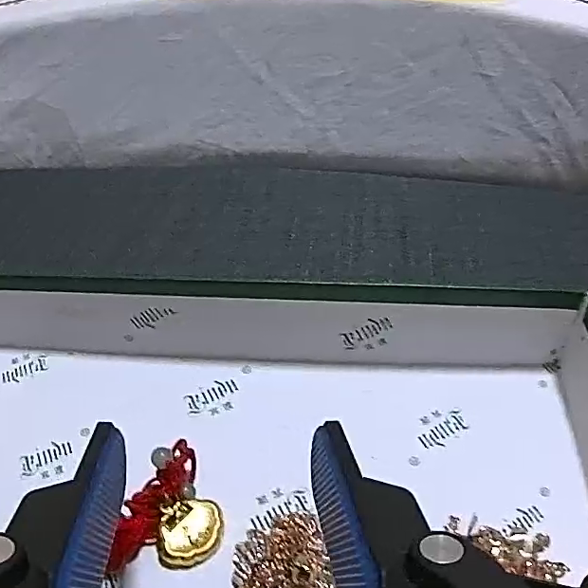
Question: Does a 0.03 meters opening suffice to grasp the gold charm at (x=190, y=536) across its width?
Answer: Yes.

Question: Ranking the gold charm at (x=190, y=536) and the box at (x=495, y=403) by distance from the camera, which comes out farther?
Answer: I think the box.

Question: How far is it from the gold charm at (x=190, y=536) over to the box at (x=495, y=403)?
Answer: That's roughly 0.109 meters.

